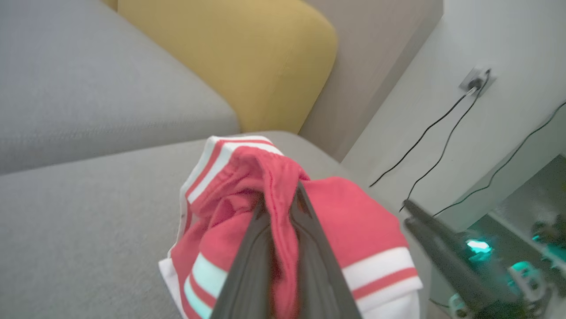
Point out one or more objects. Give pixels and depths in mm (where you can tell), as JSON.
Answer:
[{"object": "wall socket", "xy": [475, 81], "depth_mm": 778}, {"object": "garment", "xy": [354, 221]}]

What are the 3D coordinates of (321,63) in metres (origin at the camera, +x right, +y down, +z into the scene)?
(0.132, -0.367, 0.742)

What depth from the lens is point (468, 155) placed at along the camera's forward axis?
864 mm

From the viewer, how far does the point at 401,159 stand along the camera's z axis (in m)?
1.001

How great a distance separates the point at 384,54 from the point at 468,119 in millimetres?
455

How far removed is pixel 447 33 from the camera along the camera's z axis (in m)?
0.781

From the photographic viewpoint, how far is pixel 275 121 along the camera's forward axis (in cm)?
76.9

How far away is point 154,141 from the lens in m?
0.485

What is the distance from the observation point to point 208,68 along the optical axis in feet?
2.332

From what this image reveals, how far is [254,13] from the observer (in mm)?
607

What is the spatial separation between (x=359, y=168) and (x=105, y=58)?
42.77 inches

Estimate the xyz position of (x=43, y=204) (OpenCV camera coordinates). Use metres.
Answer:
(-0.263, 0.038, 0.224)

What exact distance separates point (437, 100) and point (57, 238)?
113.0 cm

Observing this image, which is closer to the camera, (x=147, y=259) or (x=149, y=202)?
(x=147, y=259)

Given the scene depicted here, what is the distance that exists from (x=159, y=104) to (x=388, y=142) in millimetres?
932

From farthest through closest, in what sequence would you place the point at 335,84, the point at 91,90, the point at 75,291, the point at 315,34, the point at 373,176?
the point at 373,176 → the point at 335,84 → the point at 315,34 → the point at 91,90 → the point at 75,291

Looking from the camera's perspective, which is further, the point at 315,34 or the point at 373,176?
the point at 373,176

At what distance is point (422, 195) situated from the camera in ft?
3.291
